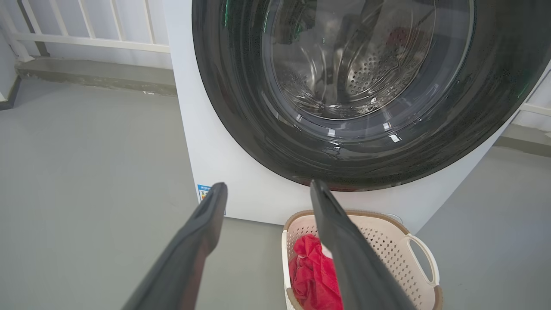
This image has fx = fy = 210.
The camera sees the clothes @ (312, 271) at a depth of 0.418 metres.
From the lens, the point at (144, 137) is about 0.849 metres away.
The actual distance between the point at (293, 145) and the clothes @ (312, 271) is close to 0.258 metres.
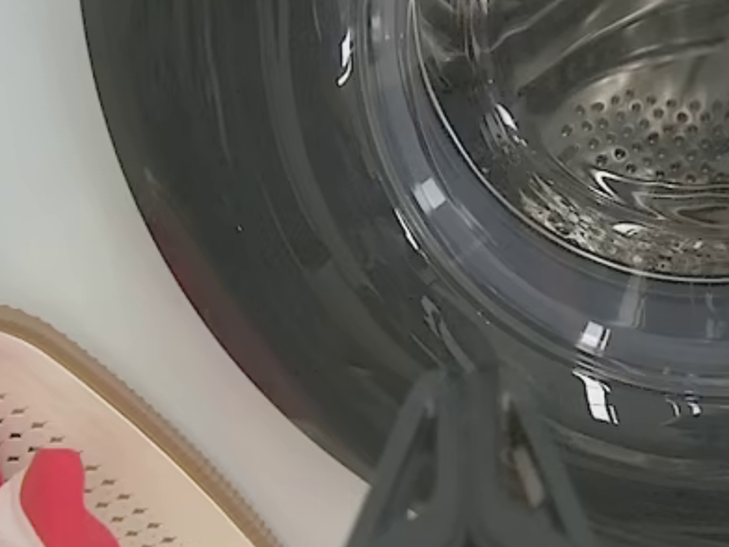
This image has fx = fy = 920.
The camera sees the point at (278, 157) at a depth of 0.348 metres.
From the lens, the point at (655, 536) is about 0.385 metres away.
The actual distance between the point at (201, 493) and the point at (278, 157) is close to 0.219 metres.
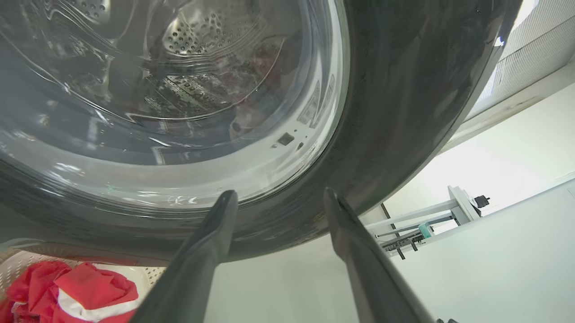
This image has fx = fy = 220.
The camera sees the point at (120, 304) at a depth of 0.322 metres.
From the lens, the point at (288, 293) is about 0.735 metres away.
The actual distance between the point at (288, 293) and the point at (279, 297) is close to 0.045 metres.
